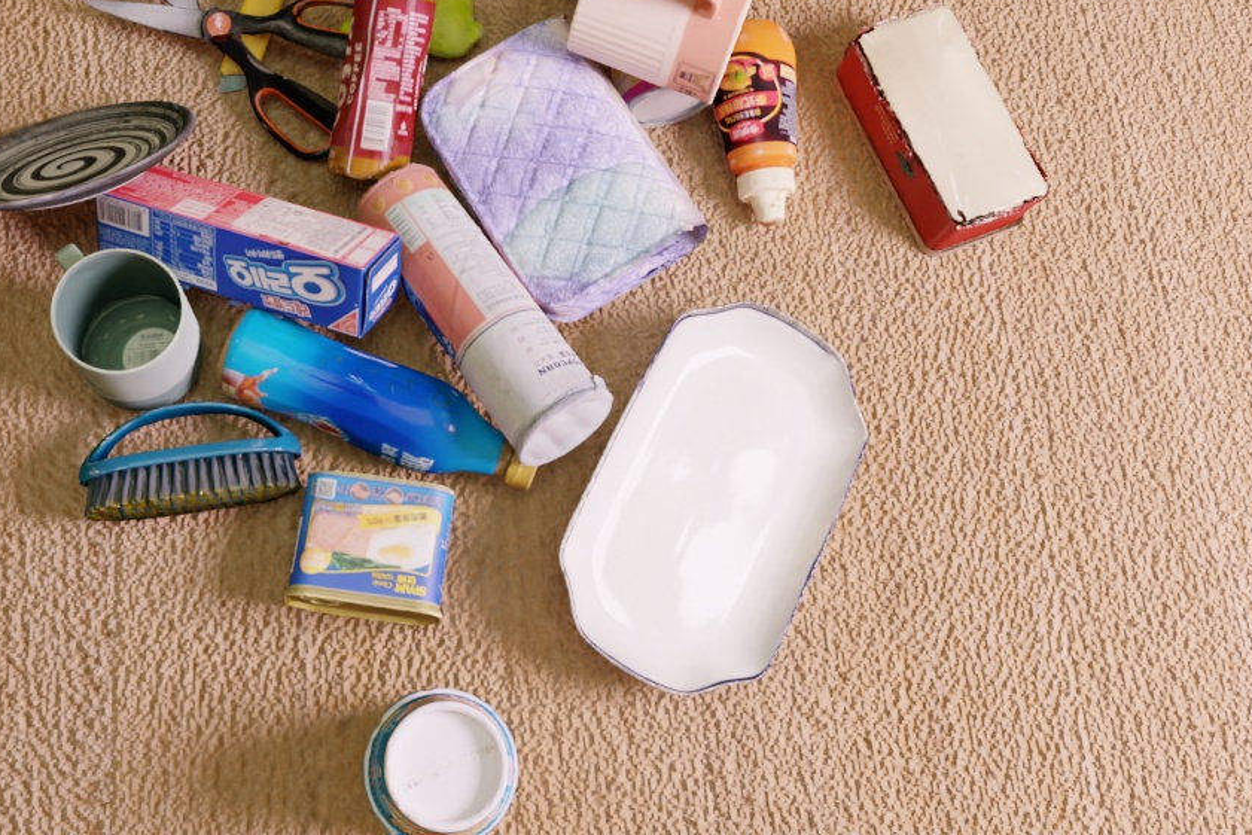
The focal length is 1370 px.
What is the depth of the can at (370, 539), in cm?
87.8
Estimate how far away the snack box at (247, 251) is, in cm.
90.7
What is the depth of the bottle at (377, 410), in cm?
90.3
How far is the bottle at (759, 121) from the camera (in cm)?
99.4
